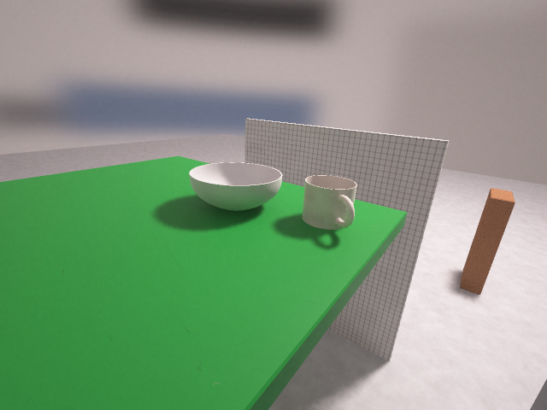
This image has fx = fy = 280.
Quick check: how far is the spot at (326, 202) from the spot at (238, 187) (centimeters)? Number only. 13.2
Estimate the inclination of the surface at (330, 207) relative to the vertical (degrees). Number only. 1
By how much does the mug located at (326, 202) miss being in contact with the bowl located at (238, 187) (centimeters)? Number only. 4.1
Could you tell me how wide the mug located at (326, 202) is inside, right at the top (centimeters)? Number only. 7.8
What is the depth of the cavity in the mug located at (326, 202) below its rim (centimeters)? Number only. 6.1
